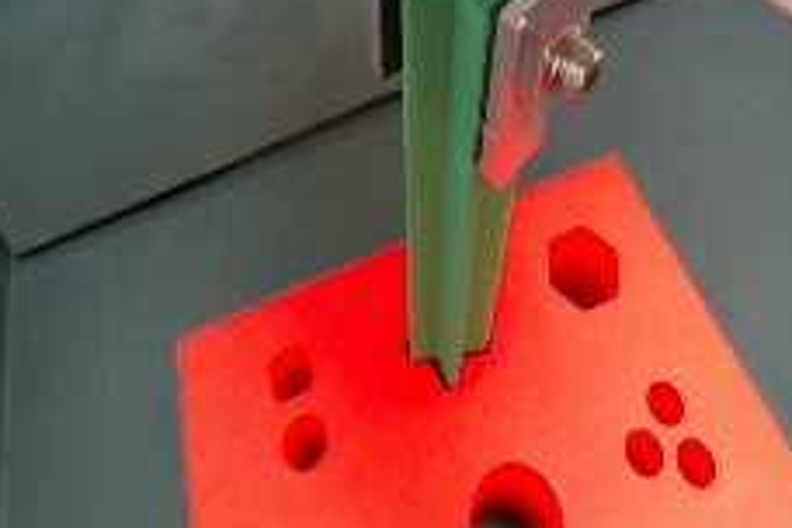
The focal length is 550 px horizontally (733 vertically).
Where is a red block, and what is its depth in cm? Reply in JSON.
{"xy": [623, 505], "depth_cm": 21.0}
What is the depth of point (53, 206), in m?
0.329
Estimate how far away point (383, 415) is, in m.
0.230
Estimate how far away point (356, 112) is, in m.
0.383
